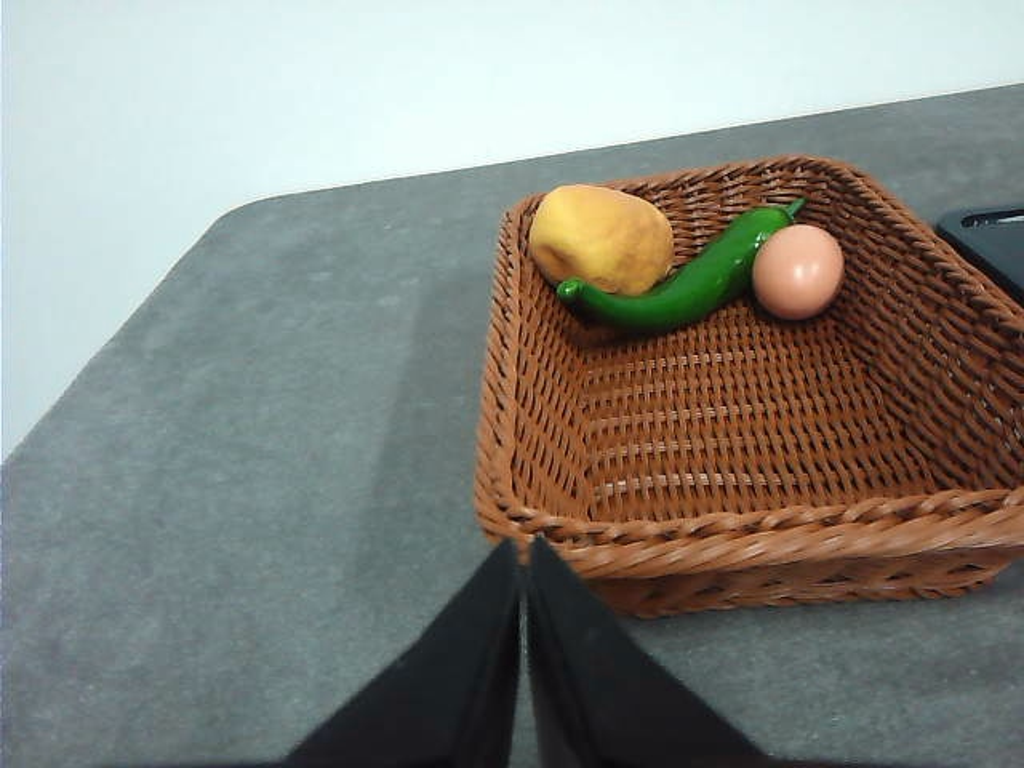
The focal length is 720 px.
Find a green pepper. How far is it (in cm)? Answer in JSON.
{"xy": [679, 288], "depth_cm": 37.4}
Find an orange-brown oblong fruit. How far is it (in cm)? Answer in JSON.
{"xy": [599, 237], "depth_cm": 35.2}
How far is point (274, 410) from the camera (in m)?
0.40
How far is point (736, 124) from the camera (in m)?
0.71
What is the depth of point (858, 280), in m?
0.35
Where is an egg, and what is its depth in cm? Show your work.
Location: (796, 269)
Opposite edges: (798, 224), (798, 320)
Size in pixels = 320 − 224 = 96 px
Actual size ≈ 4.9 cm
Distance = focal length × actual size ÷ size in pixels = 720 × 4.9 ÷ 96 = 36.8 cm
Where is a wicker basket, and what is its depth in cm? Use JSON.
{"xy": [528, 466], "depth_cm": 25.0}
